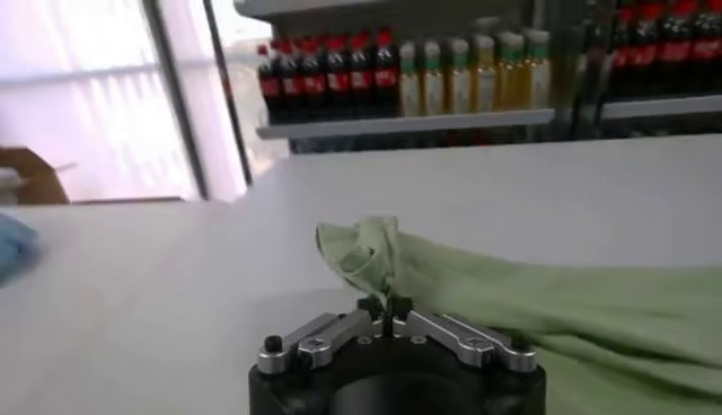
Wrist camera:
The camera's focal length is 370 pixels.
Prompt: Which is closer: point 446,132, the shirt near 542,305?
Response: shirt near 542,305

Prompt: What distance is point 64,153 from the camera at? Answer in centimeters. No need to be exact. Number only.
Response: 208

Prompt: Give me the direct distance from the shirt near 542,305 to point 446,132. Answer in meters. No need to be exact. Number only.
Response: 1.06

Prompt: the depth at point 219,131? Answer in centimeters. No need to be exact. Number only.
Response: 190

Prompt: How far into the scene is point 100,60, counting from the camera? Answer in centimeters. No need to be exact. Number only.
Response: 182

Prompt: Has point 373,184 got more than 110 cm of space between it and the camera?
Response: no

